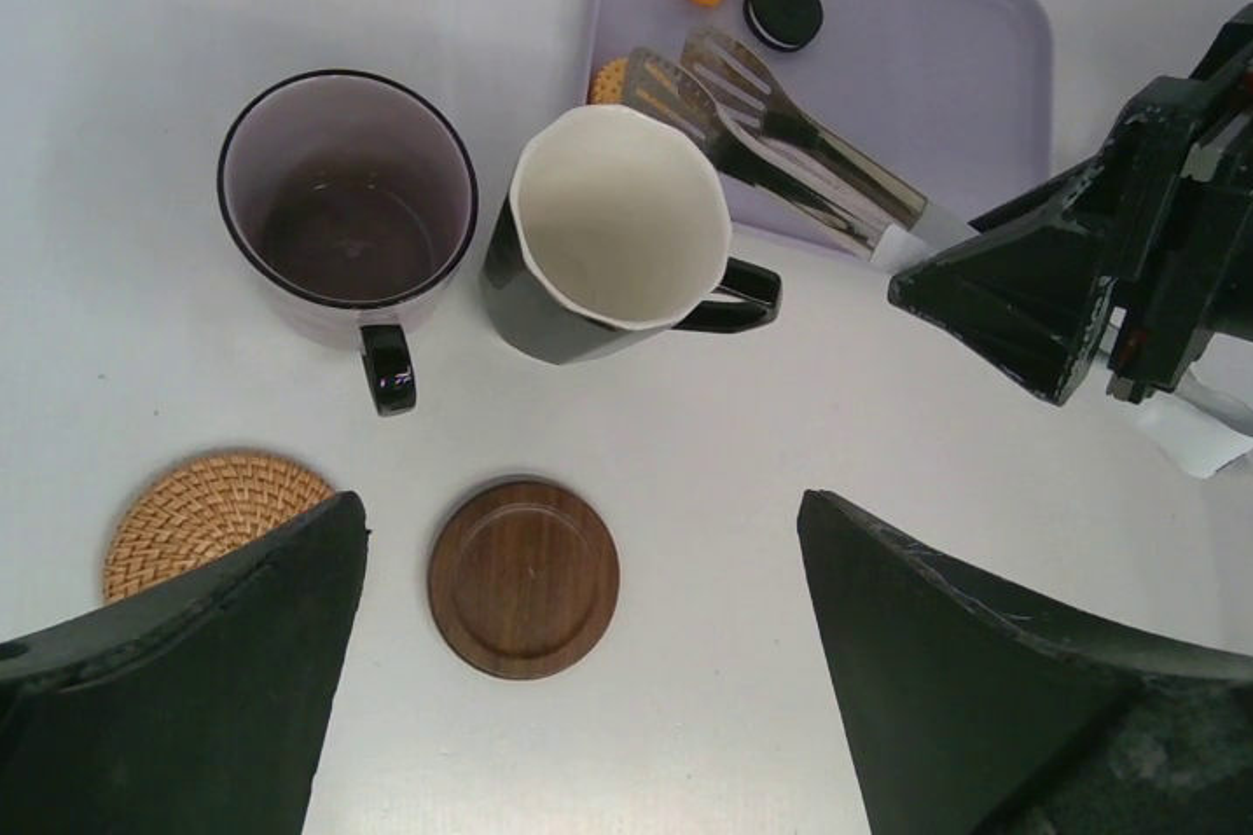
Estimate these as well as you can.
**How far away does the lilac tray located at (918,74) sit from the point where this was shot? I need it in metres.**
Roughly 0.461 metres

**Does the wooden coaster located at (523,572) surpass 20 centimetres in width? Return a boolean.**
False

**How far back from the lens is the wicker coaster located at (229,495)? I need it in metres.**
Roughly 0.313 metres

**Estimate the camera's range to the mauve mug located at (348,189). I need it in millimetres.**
Roughly 339 millimetres

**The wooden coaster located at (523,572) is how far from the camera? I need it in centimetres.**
Roughly 34.5 centimetres

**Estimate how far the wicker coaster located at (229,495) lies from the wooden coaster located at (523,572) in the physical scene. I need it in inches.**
Roughly 5.1 inches

